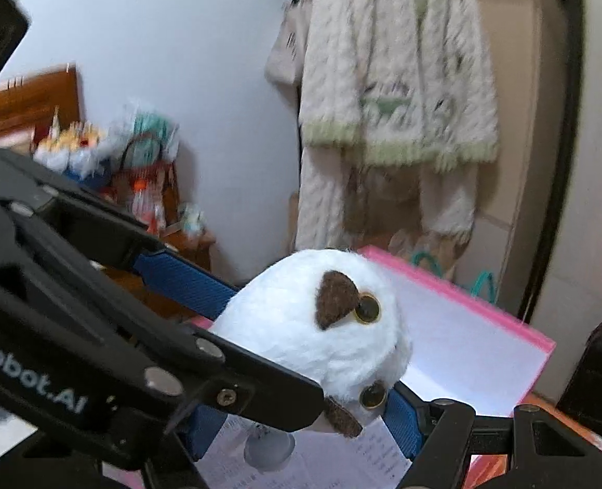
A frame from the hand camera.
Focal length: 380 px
Is the surface at (202, 201) more in the foreground than the surface at (559, 199)?
a. No
b. Yes
Answer:
a. No
Give me the difference in range between the surface at (202, 58) and the surface at (286, 304), the first being farther.
a. 1.065 m
b. 4.612 m
c. 0.512 m
d. 2.217 m
Answer:
a. 1.065 m
What's the camera depth reading for the hanging cream cardigan seen at (397, 68)?
a. 0.794 m
b. 0.427 m
c. 1.476 m
Answer:
a. 0.794 m
